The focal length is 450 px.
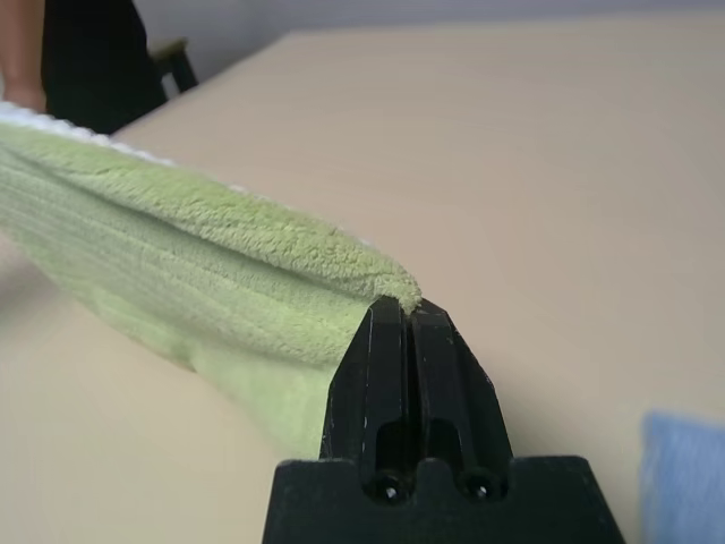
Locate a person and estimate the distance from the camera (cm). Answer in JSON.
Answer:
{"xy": [68, 58], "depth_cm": 75.1}

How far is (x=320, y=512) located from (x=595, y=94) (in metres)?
0.659

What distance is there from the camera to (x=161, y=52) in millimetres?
1125

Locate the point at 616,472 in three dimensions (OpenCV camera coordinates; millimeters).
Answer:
(137, 106, 236)

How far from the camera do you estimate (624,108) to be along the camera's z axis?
0.539m

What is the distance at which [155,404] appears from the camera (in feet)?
0.969

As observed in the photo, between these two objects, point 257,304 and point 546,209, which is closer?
point 257,304

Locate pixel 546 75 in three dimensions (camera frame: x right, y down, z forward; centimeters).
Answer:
(27.6, -28.7, 65.2)

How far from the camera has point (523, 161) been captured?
48.3 centimetres

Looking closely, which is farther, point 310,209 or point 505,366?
point 310,209

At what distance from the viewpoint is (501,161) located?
1.611 feet

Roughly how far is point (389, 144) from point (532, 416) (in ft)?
1.278

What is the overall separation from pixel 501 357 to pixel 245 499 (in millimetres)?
180

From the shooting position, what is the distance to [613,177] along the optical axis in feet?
1.427

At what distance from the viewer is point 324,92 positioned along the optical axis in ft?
2.458

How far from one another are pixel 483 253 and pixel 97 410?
0.312 m

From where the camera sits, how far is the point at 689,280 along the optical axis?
325 mm

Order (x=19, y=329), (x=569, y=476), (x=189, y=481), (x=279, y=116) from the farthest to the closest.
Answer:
(x=279, y=116) > (x=19, y=329) > (x=189, y=481) > (x=569, y=476)
